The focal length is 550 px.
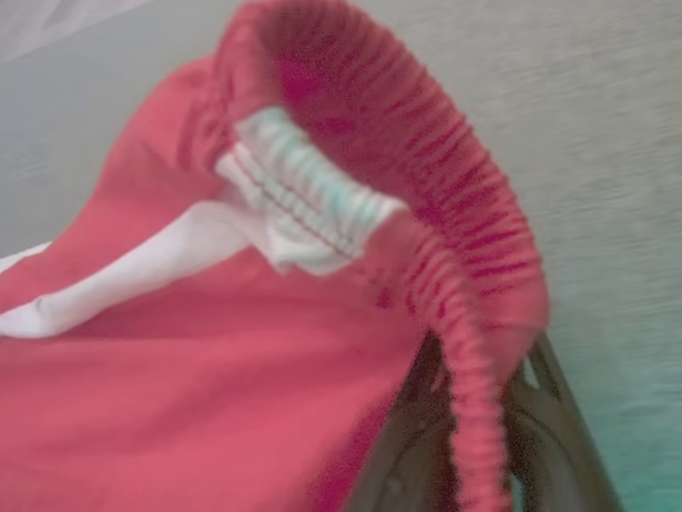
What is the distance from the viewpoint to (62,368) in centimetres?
16.9

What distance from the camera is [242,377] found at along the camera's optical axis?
0.138 m

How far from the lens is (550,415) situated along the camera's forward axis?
0.072 meters

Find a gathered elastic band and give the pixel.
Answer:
(445, 166)

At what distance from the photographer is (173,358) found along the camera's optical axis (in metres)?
0.152

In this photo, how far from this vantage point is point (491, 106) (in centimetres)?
16.7

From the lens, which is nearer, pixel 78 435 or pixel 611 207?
pixel 611 207

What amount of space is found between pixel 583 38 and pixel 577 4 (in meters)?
0.019

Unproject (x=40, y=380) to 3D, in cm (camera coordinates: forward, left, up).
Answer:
(17.2, 8.1, -3.5)

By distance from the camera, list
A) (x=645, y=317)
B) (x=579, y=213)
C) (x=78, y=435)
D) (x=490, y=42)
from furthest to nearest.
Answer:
(x=490, y=42) > (x=78, y=435) > (x=579, y=213) > (x=645, y=317)

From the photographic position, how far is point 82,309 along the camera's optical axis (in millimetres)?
168

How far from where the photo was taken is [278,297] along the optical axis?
5.43 inches

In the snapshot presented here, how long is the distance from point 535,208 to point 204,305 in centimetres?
8.9

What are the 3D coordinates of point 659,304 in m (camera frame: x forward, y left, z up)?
(0.112, -0.072, -0.011)

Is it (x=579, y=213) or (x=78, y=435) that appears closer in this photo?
(x=579, y=213)

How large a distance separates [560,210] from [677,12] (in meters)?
0.084

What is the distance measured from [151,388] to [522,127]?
0.404 feet

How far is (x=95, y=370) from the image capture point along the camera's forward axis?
16.3 cm
